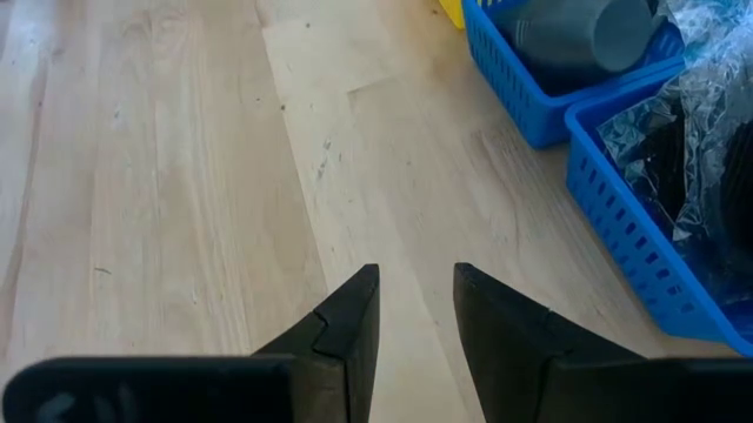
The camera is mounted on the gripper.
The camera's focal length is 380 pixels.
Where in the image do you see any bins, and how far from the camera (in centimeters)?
<641, 241>, 15.6 centimeters
